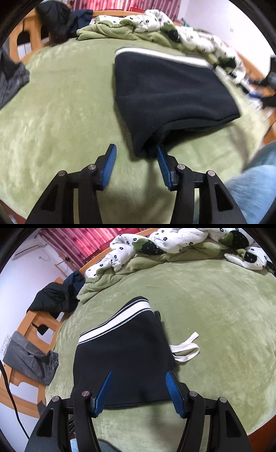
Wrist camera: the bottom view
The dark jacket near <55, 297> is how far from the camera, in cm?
68.0 cm

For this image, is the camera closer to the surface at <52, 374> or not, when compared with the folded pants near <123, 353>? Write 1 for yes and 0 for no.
0

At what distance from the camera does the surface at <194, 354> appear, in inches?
8.3 in

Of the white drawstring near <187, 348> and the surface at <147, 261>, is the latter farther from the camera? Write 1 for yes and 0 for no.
1

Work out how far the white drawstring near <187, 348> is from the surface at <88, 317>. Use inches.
22.6 in

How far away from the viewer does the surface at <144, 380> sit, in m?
0.194 m

